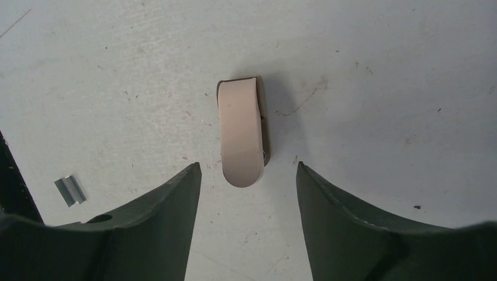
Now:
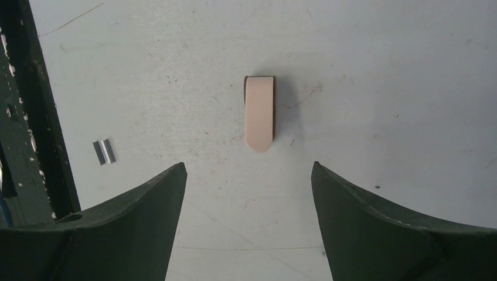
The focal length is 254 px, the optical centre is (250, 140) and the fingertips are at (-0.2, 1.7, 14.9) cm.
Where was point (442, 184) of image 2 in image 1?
out of view
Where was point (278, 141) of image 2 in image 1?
[276, 161]
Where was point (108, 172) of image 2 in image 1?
[80, 214]
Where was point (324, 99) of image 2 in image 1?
[332, 98]
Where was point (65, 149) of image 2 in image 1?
[28, 191]
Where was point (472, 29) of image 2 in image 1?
out of view
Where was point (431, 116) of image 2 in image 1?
[489, 106]
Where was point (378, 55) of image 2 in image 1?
[402, 27]
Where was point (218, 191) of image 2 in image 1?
[211, 226]
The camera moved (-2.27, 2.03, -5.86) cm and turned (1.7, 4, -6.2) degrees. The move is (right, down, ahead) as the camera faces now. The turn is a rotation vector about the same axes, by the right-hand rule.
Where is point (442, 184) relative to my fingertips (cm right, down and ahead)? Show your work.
In image 1: out of view, so can't triangulate
Depth ≈ 24.0 cm
Right of the camera ≈ 18.4 cm
Down from the camera ≈ 4.2 cm
Offset = (right, down, depth) - fingertips = (18.4, 4.2, 24.0) - (-0.2, 1.7, 14.9) = (18.6, 2.5, 9.1) cm
Would the fingertips close on that exact spot? no
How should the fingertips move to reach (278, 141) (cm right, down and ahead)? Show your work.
In image 1: (276, 161)
Lens distortion: small
Without the rotation = (276, 161) rotated by (-1.7, -4, 6.2) degrees = (255, 170)
Shift in y = 170 - 141 = 29 px
Pixels from centre = 170 - 140 = 30 px
Depth = (focal length · move down - pixels from centre · move ahead) / shift = (254 · 2.03 - 30 · (-5.86)) / 29 = (515.62 - (-175.8)) / 29 = 691.42 / 29 = 23.8 cm
Right of the camera = (x - centre x) · depth / focal length = (278 - 250) · 23.8 / 254 = 2.6 cm
Down from the camera = (y - centre y) · depth / focal length = (141 - 140) · 23.8 / 254 = 0.1 cm
Offset = (right, down, depth) - fingertips = (2.6, 0.1, 23.8) - (-0.2, 1.7, 14.9) = (2.8, -1.6, 8.9) cm
Would the fingertips close on that exact spot? no
